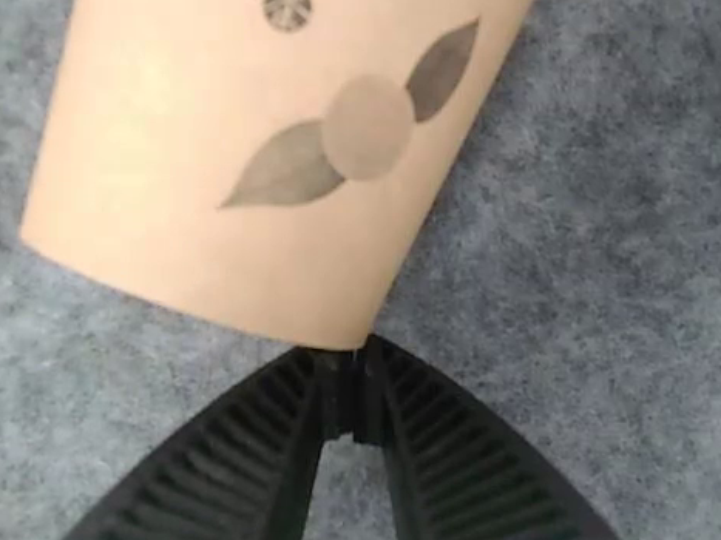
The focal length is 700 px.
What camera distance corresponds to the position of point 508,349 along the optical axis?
139mm

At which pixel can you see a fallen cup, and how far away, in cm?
(301, 97), 8.5 cm

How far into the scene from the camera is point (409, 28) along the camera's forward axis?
0.085 metres

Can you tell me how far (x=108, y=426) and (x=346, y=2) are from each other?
0.312ft

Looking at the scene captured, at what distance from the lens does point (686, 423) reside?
0.141 meters

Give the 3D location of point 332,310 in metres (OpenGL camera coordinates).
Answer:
(-0.004, -0.006, -0.098)

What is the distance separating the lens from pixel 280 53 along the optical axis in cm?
8.3

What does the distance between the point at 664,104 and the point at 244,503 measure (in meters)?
0.113

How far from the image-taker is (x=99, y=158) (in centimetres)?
9.0

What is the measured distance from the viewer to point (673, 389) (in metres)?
0.141

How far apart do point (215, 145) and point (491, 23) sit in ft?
0.131

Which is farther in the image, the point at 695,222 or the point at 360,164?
the point at 695,222

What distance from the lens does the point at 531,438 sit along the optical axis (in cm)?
13.9

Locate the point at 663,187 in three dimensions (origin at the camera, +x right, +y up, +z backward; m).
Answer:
(0.062, 0.017, -0.142)

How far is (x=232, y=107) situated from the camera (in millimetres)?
84

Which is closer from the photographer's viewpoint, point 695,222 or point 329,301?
point 329,301

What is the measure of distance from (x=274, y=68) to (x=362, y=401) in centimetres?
6.1

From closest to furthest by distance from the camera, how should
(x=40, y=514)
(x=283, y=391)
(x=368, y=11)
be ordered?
(x=368, y=11)
(x=283, y=391)
(x=40, y=514)
